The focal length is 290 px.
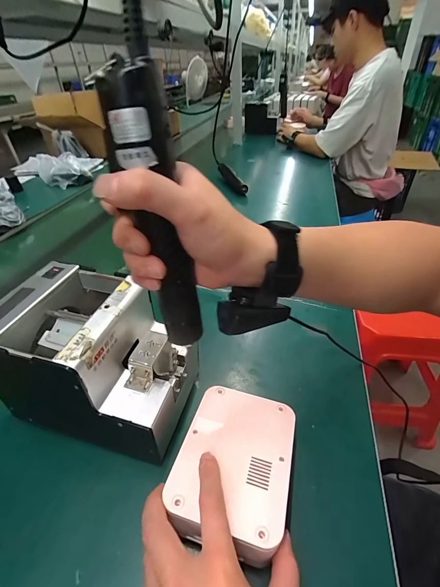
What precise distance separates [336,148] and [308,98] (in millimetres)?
1308

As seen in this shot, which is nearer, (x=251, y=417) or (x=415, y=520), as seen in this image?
(x=251, y=417)

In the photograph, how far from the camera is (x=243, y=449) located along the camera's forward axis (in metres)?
0.267

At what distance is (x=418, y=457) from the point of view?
984 mm

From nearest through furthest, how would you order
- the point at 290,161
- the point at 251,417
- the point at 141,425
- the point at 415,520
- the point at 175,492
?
the point at 175,492
the point at 141,425
the point at 251,417
the point at 415,520
the point at 290,161

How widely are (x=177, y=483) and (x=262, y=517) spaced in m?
0.072

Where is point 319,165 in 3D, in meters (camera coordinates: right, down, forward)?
(0.395, -0.508, 1.150)

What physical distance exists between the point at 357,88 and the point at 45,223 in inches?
44.40

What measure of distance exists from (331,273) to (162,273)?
6.09 inches

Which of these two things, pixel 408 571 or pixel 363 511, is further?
pixel 408 571

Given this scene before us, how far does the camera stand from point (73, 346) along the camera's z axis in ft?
0.792

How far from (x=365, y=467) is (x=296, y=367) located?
13.7 cm

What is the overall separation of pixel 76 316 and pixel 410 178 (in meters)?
2.548

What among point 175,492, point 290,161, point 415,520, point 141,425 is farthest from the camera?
point 290,161

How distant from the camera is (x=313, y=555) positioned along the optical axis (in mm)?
246

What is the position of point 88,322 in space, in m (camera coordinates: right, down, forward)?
(-0.119, 0.027, 0.264)

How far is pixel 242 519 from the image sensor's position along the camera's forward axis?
0.221 meters

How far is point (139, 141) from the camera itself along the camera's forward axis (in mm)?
167

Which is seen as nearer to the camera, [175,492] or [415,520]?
[175,492]

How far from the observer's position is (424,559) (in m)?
0.306

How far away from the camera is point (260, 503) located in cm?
23.2

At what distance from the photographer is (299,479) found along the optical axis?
11.55 inches

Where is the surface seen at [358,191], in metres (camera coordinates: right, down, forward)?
(0.645, -0.474, 1.352)
